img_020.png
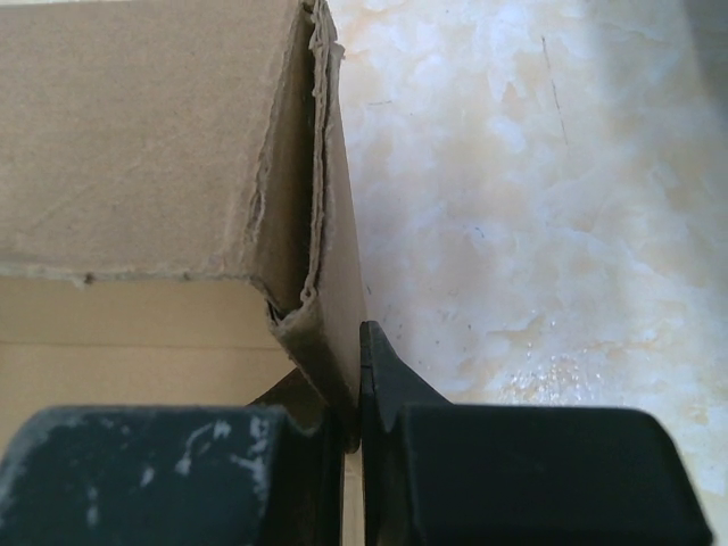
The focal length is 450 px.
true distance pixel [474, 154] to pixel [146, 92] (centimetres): 19.8
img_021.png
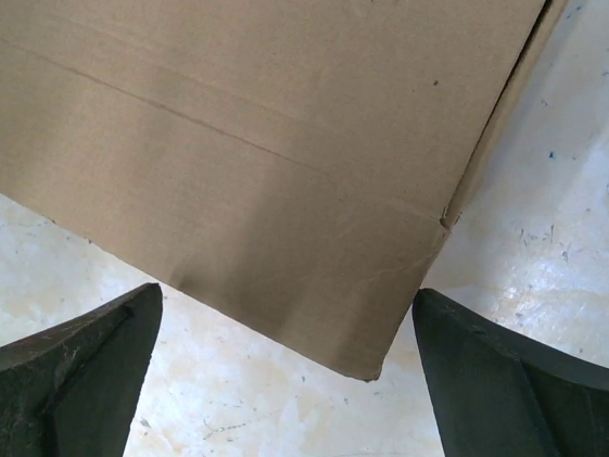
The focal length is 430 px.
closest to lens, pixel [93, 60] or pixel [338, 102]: pixel [338, 102]
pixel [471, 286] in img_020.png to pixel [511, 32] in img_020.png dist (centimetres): 14.8
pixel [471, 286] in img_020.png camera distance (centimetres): 22.8
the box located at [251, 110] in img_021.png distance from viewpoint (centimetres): 14.3
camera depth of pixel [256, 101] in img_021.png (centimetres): 14.2
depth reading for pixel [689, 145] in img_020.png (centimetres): 22.4
